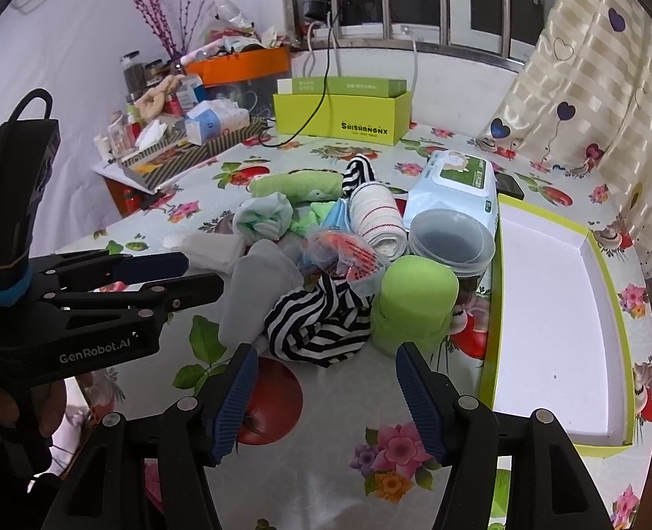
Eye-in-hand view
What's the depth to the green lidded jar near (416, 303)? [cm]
The depth is 15.2 cm.
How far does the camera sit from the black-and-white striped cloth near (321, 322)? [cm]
The depth is 18.0 cm.
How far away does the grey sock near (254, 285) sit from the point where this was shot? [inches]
Looks like 7.6 in.
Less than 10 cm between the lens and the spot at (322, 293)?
No
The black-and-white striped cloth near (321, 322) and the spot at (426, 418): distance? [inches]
I'd say 4.3 in.
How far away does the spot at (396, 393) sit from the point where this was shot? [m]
Maybe 0.172 m.
